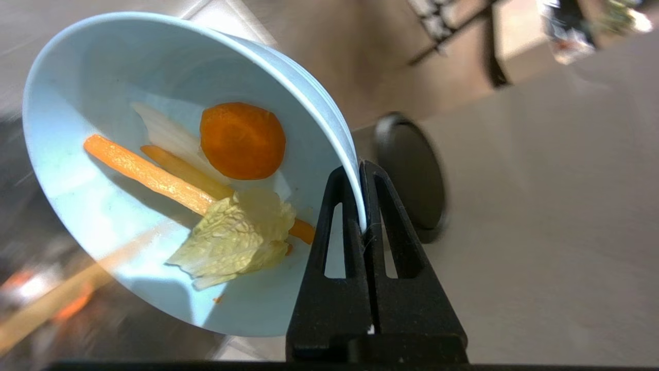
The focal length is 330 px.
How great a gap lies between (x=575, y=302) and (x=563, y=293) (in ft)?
0.052

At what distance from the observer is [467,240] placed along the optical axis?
53.2cm

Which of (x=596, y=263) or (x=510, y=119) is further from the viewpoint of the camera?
(x=510, y=119)

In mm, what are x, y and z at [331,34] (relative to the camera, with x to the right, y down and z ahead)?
(-3, -505, 1087)

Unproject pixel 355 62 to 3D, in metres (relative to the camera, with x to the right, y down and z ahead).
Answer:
(0.080, -0.438, 1.156)

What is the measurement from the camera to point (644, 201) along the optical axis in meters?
0.404

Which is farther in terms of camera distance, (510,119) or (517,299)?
(510,119)

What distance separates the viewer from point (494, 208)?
1.769ft

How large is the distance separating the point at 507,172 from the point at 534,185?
6.1cm

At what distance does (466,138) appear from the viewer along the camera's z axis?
28.34 inches

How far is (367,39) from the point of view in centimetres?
128.0

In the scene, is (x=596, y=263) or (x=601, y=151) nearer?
(x=596, y=263)

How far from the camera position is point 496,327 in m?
0.414

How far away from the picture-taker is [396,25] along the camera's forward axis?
61.46 inches

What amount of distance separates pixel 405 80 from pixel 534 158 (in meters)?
0.987

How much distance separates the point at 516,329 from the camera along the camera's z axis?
398mm

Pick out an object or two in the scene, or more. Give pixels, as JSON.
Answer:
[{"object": "dish", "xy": [155, 154]}]

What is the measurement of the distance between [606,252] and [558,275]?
5.9cm
